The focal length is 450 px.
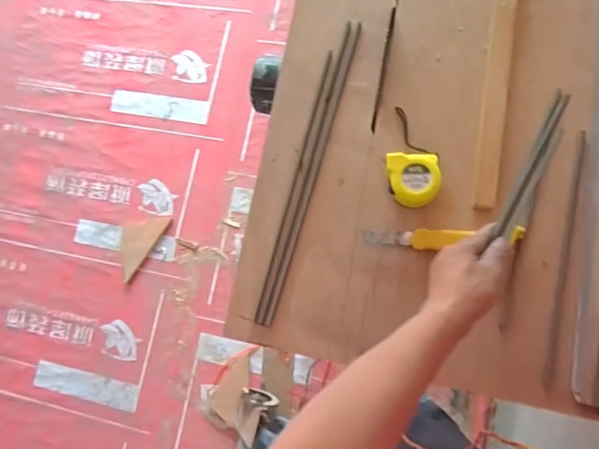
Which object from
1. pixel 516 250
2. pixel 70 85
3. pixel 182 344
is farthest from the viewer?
pixel 70 85

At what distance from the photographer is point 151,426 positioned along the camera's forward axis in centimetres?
148.5

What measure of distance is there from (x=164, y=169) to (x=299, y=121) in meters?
1.044

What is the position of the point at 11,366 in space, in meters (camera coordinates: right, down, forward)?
(-1.017, 0.501, 1.584)

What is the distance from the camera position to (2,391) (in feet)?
5.004

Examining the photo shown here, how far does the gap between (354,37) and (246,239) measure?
13.53 inches

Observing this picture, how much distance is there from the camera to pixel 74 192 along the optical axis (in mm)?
1629

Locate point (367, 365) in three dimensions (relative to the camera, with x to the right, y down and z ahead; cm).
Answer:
(5.6, 11.6, 36.7)

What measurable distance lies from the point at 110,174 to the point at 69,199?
179mm

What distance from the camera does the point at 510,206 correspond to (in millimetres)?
512

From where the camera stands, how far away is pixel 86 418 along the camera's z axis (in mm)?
1514

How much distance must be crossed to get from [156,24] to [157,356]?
118.4 centimetres

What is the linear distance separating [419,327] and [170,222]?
4.318 ft

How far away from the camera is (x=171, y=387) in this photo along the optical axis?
149.2 cm

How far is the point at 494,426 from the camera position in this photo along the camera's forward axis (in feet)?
4.350

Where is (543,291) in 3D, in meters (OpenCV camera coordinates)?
(0.319, 0.088, 0.584)

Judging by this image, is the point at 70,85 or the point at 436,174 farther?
the point at 70,85

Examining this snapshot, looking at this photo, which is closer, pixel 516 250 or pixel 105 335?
pixel 516 250

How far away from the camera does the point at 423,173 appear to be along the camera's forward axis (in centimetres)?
58.8

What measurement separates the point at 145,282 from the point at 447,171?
1.224m

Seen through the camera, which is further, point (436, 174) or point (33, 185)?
point (33, 185)

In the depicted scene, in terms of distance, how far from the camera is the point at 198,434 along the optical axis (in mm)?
1463

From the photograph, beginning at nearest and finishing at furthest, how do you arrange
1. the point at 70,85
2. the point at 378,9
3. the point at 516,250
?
the point at 516,250, the point at 378,9, the point at 70,85
